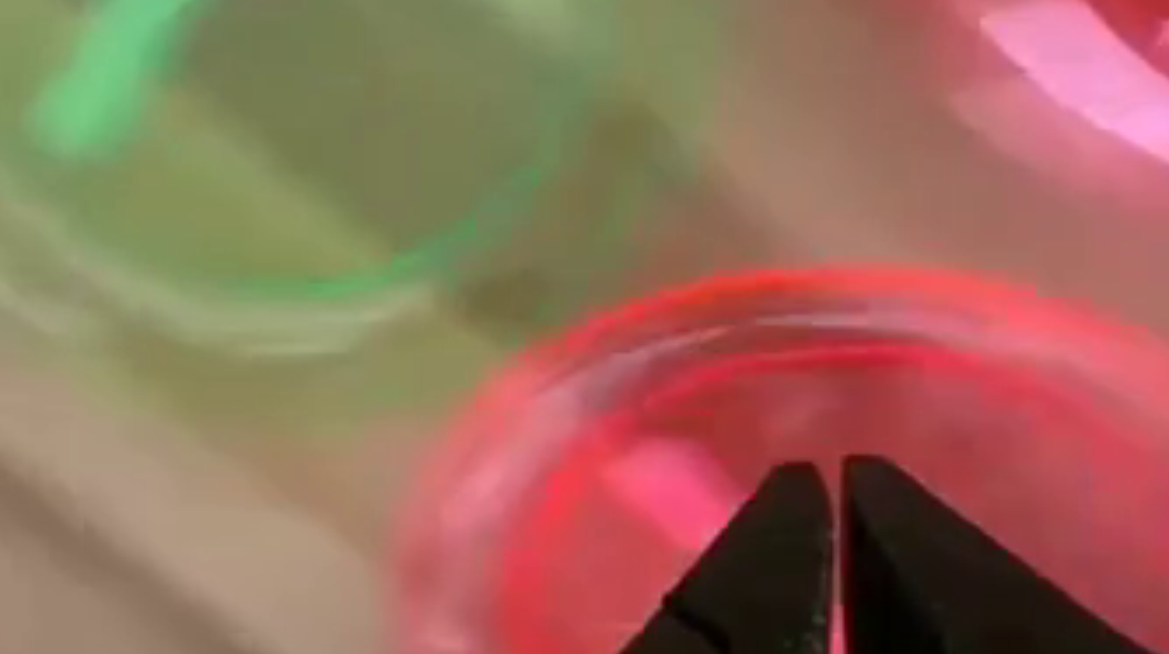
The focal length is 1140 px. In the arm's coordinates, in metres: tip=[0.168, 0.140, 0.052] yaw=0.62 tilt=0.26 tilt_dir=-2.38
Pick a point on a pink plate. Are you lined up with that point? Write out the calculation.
Pink plate: at (911, 438)
Spot straight below the gripper: (910, 277)
Gap right in the image: about 0.002 m
Gap up in the image: about -0.026 m
Image right, in the arm's axes = (cos(yaw), sin(yaw)) = (cos(0.62), sin(0.62)) = (0.814, 0.581)
Image up, in the arm's axes = (-sin(yaw), cos(yaw)) = (-0.581, 0.814)
Move = gap right * image right + gap up * image up = 0.002 * (0.814, 0.581) + (-0.026) * (-0.581, 0.814) = (0.017, -0.020) m
New position = tip + move = (0.168, 0.140) + (0.017, -0.020) = (0.185, 0.120) m
Distance to move = sqrt(0.017^2 + (-0.020)^2) = 0.026 m
Lined up (within 0.02 m)? 0.026 >= 0.02, so no
